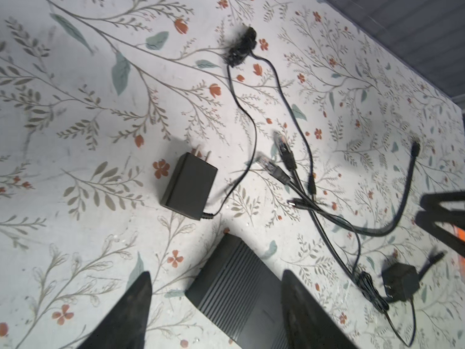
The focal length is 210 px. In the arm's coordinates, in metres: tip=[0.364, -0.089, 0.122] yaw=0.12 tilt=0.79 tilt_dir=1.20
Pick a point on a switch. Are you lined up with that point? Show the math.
Switch: pixel (240, 286)
Where the gripper would land, going straight down: (162, 248)
Offset right in the image ~ 0.066 m
Offset up in the image ~ -0.032 m
Image right, in the arm's axes = (cos(yaw), sin(yaw)) = (cos(0.12), sin(0.12)) = (0.993, 0.120)
Image up, in the arm's axes = (-sin(yaw), cos(yaw)) = (-0.120, 0.993)
Move = offset right * image right + offset up * image up = 0.066 * (0.993, 0.120) + (-0.032) * (-0.120, 0.993) = (0.069, -0.024) m
New position = tip + move = (0.364, -0.089) + (0.069, -0.024) = (0.433, -0.113) m
Length of the move = sqrt(0.069**2 + (-0.024)**2) = 0.073 m
Lined up (within 0.02 m)? 0.073 >= 0.02, so no
